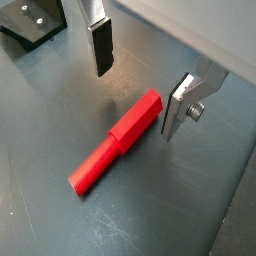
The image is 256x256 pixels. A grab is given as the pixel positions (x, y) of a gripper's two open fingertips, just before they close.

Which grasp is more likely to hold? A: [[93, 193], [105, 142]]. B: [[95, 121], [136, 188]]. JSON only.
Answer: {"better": "B", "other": "too_narrow"}

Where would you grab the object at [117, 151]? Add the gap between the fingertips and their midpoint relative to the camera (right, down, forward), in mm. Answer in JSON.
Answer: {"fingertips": [[107, 127], [136, 164]], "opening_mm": 41, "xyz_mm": [-4, 12, 147]}

